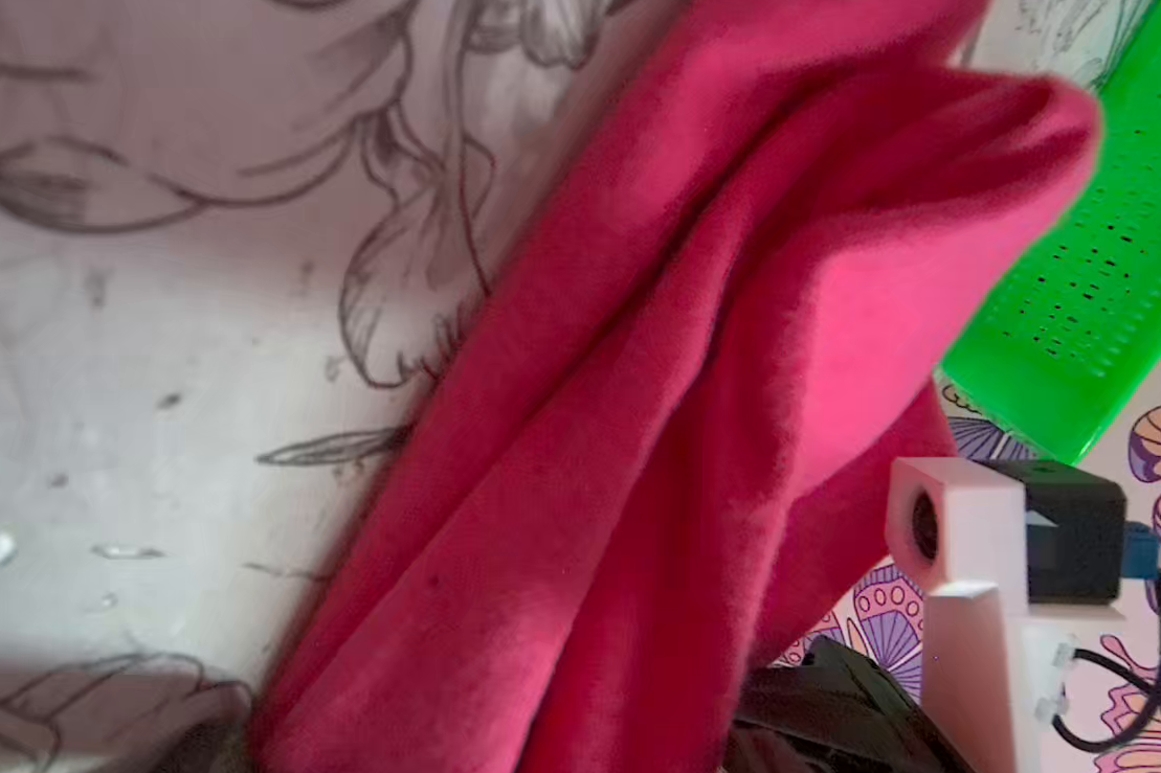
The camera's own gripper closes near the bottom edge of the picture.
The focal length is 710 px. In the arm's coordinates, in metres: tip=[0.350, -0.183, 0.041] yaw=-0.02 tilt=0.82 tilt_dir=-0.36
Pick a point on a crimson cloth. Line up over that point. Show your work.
Crimson cloth: pixel (628, 508)
Where the gripper would land: (364, 625)
Error right in the picture ~ 0.030 m
Error up in the picture ~ 0.023 m
Picture right, in the arm's axes = (cos(yaw), sin(yaw)) = (cos(-0.02), sin(-0.02)) = (1.000, -0.020)
Picture up, in the arm's axes = (-sin(yaw), cos(yaw)) = (0.020, 1.000)
Move = error right * picture right + error up * picture up = 0.030 * (1.000, -0.020) + 0.023 * (0.020, 1.000) = (0.030, 0.022) m
New position = tip + move = (0.350, -0.183) + (0.030, 0.022) = (0.380, -0.161) m
Length of the move = sqrt(0.030**2 + 0.022**2) = 0.037 m
Lined up already (within 0.02 m)? 0.037 >= 0.02, so no
